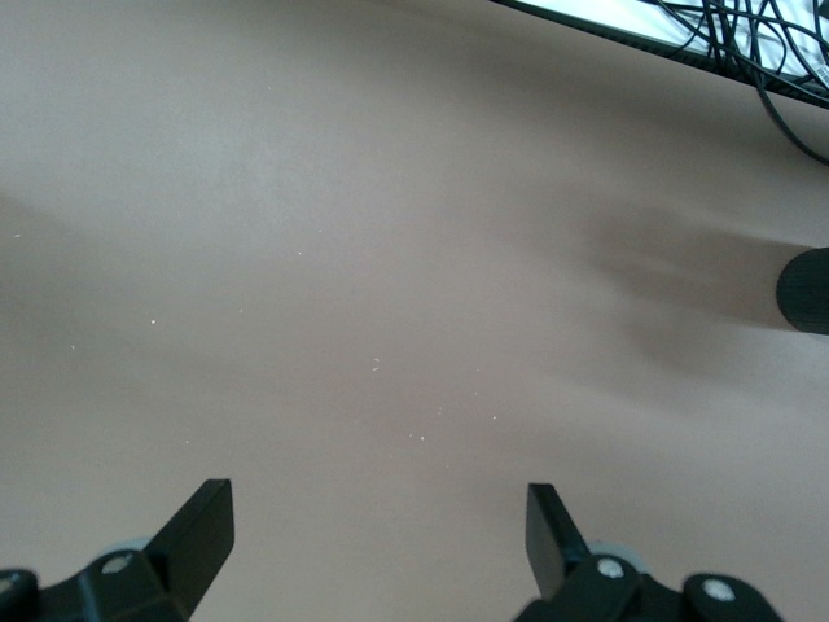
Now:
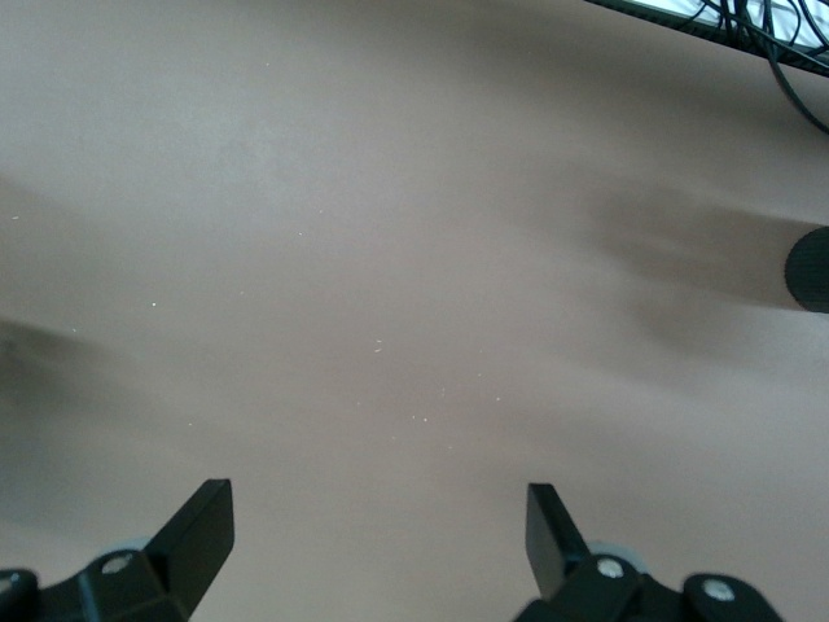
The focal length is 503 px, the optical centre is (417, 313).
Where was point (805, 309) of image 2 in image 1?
[796, 329]
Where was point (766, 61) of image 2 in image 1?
[754, 89]
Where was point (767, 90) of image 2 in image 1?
[756, 117]
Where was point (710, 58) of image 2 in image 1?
[700, 86]
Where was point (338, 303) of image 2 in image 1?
[337, 322]
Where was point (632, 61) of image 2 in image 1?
[625, 87]
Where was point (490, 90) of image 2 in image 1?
[487, 114]
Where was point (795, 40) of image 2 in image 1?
[782, 69]
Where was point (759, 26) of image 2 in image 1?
[747, 55]
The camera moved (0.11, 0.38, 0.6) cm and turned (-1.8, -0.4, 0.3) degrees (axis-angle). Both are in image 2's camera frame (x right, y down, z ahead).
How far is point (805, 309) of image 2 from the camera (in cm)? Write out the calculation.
In image 1: (796, 329)
Lens distortion: small
With the camera's turn undone = (796, 329) rotated by (1.8, 0.4, -0.3) degrees = (801, 311)
Parallax in x = 801 - 805 = -4 px, too small to triangulate
Depth by eye ≈ 54.8 cm
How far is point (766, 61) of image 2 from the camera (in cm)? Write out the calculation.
In image 1: (754, 89)
Lens distortion: small
With the camera's turn undone = (754, 89) rotated by (1.8, 0.4, -0.3) degrees = (763, 67)
Parallax in y = 67 - 61 = 6 px, too small to triangulate
Depth by eye ≈ 52.8 cm
